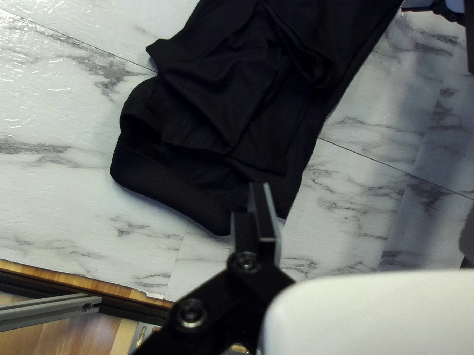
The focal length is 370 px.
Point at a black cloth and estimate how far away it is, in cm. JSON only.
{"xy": [258, 64], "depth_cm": 45.3}
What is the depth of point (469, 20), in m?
0.40
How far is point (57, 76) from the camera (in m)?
0.43
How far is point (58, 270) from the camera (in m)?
0.45
